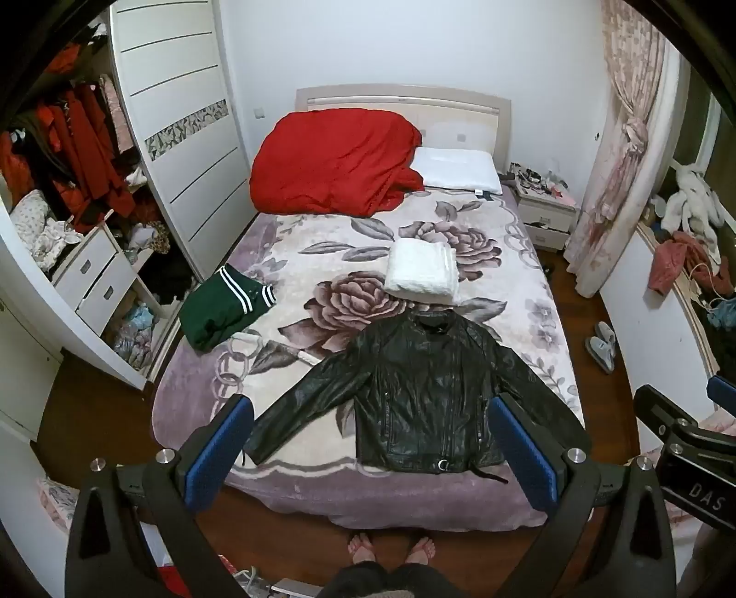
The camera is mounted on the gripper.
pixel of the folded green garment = x=221, y=307
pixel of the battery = not in this picture
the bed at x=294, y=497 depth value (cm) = 57
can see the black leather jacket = Y
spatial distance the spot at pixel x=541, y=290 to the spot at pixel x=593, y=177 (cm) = 115
